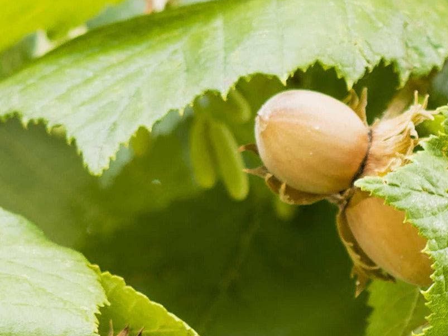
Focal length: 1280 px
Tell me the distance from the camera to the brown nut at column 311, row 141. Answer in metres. 0.213
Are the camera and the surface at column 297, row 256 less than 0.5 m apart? yep
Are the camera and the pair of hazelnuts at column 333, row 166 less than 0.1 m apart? nope
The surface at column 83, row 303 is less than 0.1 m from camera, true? nope
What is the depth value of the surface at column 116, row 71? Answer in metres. 0.241
